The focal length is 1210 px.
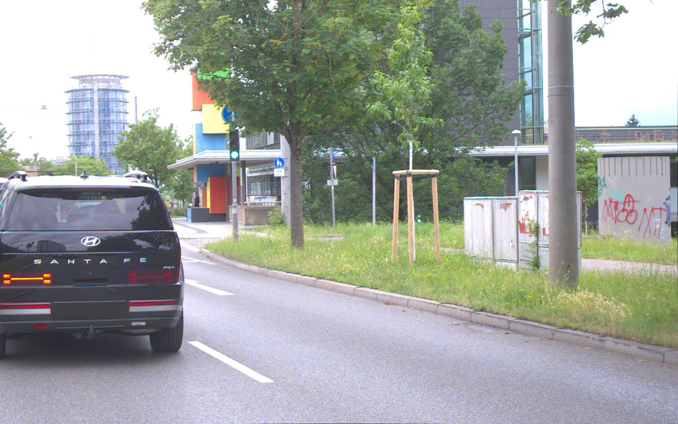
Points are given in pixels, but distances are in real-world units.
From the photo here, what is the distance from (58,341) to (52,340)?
1.01ft

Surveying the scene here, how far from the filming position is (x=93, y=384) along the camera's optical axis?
32.3 ft

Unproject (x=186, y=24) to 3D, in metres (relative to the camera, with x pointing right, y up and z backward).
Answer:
(-3.53, 4.26, -28.37)

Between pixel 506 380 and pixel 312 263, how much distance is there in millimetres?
12957

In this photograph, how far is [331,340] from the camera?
12.8m

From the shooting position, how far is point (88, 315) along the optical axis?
10.2 metres

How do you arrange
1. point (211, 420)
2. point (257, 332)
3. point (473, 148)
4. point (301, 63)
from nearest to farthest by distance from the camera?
point (211, 420)
point (257, 332)
point (301, 63)
point (473, 148)

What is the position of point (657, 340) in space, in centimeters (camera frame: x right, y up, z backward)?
(295, -121, -1115)

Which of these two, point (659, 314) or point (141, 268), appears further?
point (659, 314)

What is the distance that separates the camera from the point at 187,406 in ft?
28.8

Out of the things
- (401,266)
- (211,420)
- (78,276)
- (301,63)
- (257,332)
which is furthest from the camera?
(301,63)

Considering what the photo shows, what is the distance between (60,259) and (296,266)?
43.1 ft

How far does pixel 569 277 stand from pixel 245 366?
6194 mm

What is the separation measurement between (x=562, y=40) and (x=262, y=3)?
11.0 meters

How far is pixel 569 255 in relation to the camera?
51.6ft

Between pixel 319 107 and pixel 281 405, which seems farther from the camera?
pixel 319 107

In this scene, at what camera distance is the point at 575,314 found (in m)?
13.2

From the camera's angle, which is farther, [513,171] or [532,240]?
[513,171]

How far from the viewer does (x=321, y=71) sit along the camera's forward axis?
84.5 ft

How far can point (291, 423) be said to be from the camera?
26.3 ft

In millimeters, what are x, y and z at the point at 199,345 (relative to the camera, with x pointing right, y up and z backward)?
(-1374, -1366, -12093)

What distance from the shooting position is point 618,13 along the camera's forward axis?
14342 millimetres

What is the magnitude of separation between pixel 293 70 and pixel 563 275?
1094cm
